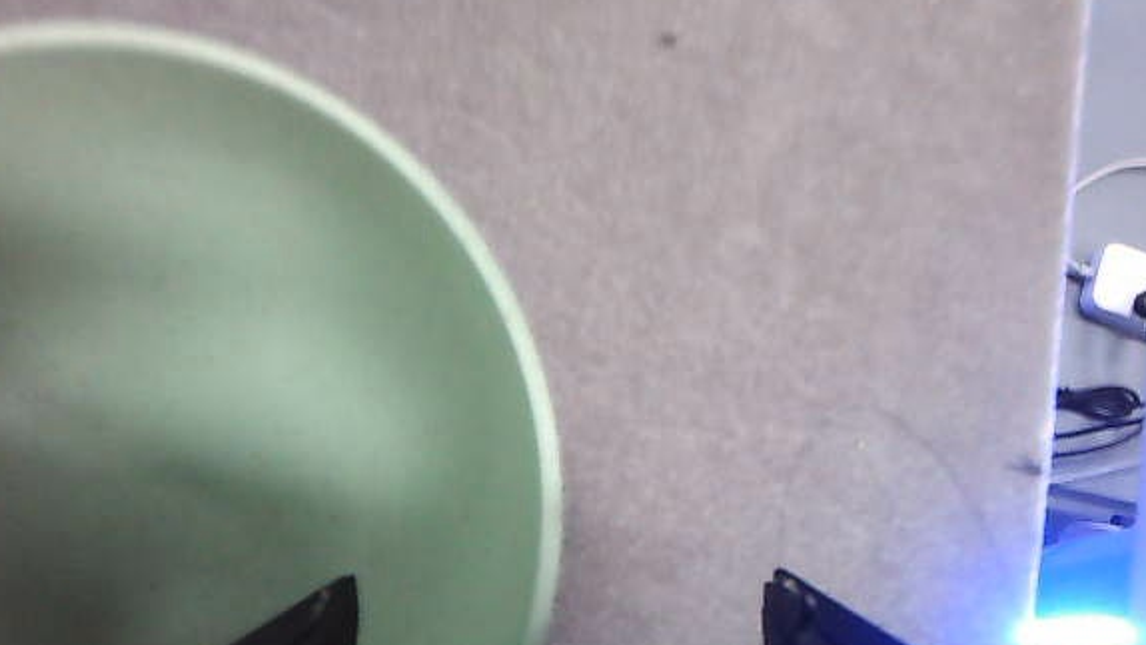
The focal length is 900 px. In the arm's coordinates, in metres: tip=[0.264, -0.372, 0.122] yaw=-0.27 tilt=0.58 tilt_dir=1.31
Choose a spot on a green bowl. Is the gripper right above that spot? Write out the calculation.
Green bowl: at (124, 288)
Going straight down, the gripper lands at: (564, 605)
Error right in the picture ≈ -0.099 m
Error up in the picture ≈ 0.072 m
Picture right, in the arm's axes = (cos(yaw), sin(yaw)) = (cos(-0.27), sin(-0.27)) = (0.964, -0.267)
Picture up, in the arm's axes = (-sin(yaw), cos(yaw)) = (0.267, 0.964)
Move = error right · picture right + error up · picture up = -0.099 · (0.964, -0.267) + 0.072 · (0.267, 0.964) = (-0.076, 0.096) m
Goal = tip + move = (0.264, -0.372) + (-0.076, 0.096) = (0.188, -0.276) m
Distance to move = √((-0.076)² + 0.096²) = 0.122 m
Lined up (within 0.02 m)? 0.122 ≥ 0.02, so no
